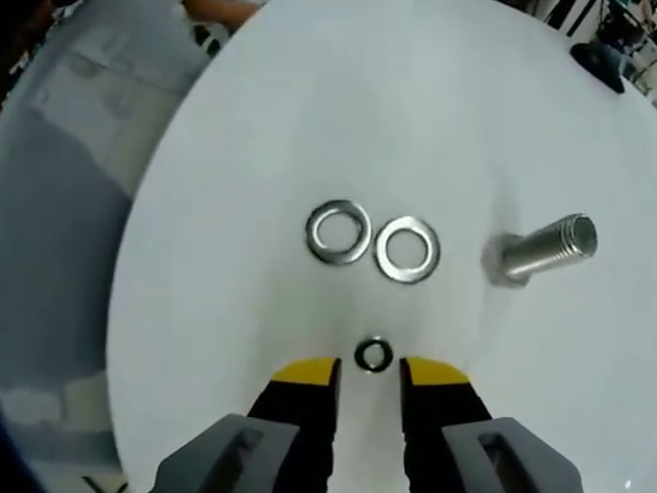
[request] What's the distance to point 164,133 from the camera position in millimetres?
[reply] 177 mm
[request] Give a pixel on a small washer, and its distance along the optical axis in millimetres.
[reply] 362,355, 123 mm
